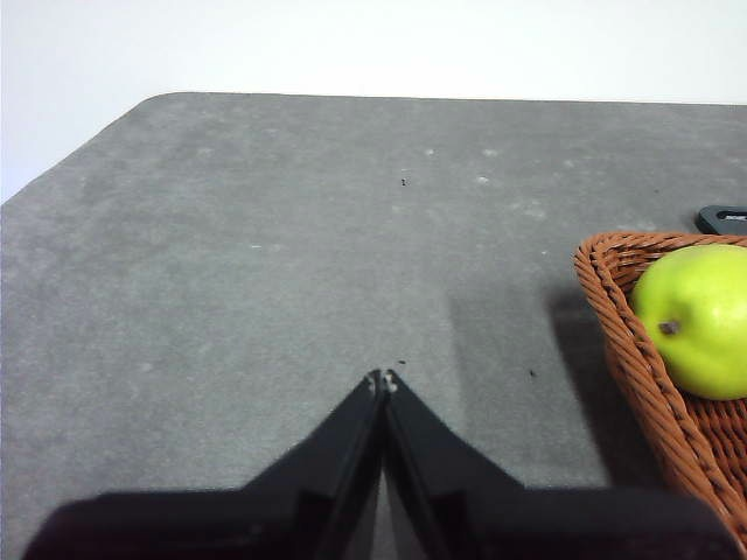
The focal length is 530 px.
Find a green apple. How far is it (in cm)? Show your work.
Pixel: (689, 300)
Opposite edges: (689, 246), (689, 391)
Size in pixels = 391 - 246 = 145 px
Real size ≈ 6.9 cm
Depth = focal length · real size / size in pixels = 530 · 6.9 / 145 = 25.2 cm
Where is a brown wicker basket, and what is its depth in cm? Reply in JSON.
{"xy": [696, 436], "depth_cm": 18.2}
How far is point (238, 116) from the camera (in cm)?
65.7
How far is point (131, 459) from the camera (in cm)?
24.8
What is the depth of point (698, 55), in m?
0.698
